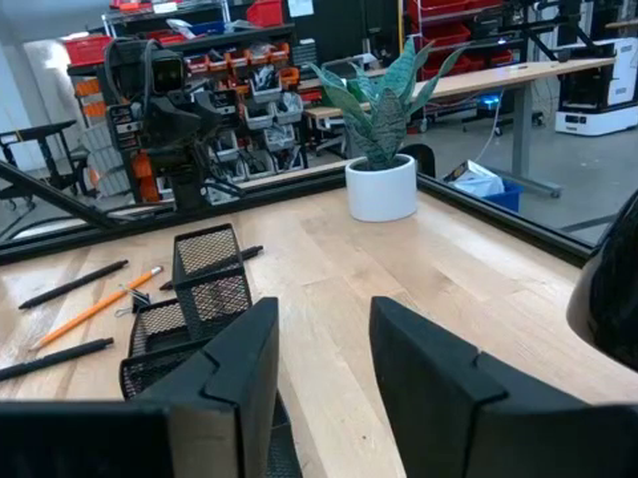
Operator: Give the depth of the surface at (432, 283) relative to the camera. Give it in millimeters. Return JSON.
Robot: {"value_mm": 445}
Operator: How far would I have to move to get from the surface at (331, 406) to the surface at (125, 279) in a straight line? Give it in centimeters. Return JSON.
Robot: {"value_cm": 36.4}
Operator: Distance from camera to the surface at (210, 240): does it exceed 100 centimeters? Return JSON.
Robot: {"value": false}
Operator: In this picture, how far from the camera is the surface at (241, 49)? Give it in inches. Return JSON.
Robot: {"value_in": 85.0}
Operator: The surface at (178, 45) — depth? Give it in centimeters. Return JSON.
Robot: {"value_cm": 205.3}
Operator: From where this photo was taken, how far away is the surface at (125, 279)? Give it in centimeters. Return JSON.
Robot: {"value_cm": 54.9}
